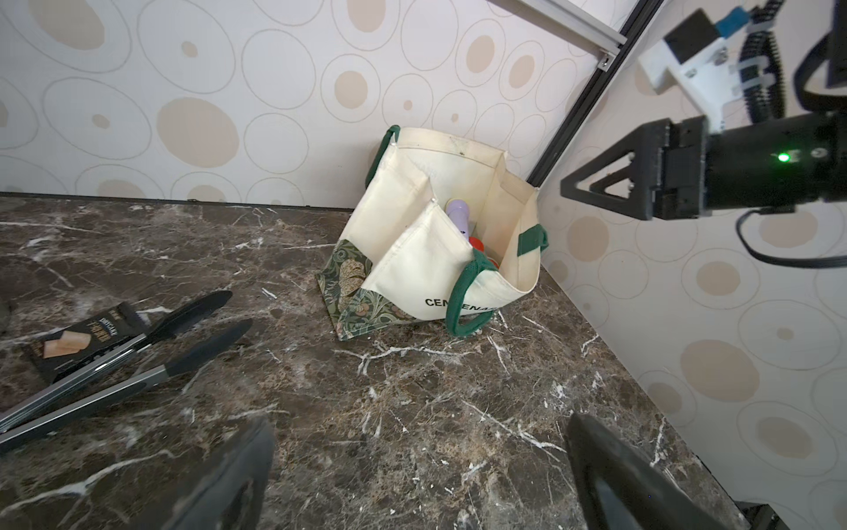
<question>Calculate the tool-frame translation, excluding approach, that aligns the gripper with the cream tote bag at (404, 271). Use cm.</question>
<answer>Left 1.8 centimetres, down 8.0 centimetres</answer>
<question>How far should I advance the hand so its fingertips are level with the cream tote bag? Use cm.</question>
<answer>25.4 centimetres</answer>
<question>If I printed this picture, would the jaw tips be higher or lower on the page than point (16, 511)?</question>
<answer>Higher</answer>
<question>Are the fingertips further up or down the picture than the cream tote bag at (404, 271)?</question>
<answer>Down</answer>
